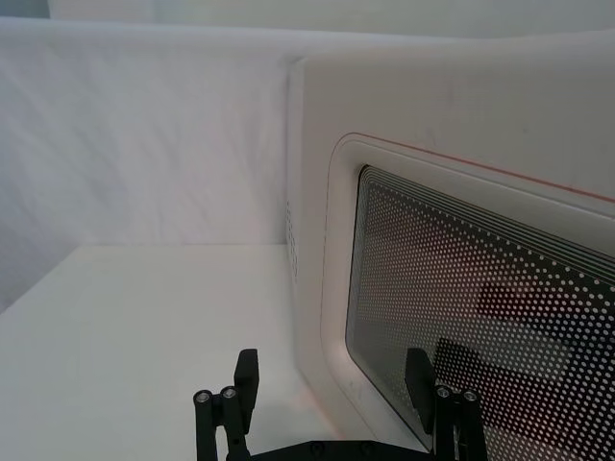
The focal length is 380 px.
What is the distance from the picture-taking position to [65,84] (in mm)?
461

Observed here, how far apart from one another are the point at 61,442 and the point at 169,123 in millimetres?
371

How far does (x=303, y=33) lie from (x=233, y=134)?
0.156 meters

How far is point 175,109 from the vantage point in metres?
0.486

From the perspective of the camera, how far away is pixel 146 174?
515mm

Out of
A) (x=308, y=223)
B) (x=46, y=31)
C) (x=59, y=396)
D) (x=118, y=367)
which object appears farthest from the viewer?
(x=46, y=31)

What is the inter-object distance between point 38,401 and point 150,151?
0.323 meters

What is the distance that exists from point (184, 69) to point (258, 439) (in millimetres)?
420

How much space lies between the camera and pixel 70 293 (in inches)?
16.55

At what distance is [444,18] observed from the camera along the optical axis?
0.563 metres

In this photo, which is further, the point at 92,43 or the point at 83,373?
the point at 92,43

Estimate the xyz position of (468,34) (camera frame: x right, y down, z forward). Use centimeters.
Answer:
(24.0, -30.1, 57.6)

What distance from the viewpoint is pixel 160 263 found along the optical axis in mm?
497

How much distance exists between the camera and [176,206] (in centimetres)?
53.7

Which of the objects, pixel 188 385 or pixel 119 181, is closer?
pixel 188 385

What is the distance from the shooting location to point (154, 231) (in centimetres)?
54.8

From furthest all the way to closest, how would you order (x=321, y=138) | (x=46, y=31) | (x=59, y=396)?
(x=46, y=31) → (x=59, y=396) → (x=321, y=138)

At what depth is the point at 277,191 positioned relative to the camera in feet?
1.782

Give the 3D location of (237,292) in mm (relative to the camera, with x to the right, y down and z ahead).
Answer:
(-84, 70, 436)

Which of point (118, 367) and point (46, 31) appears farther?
point (46, 31)

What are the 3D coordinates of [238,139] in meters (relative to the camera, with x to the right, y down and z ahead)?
(-0.097, -0.122, 0.510)

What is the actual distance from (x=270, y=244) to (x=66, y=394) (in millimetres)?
329

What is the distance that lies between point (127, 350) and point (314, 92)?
274 mm
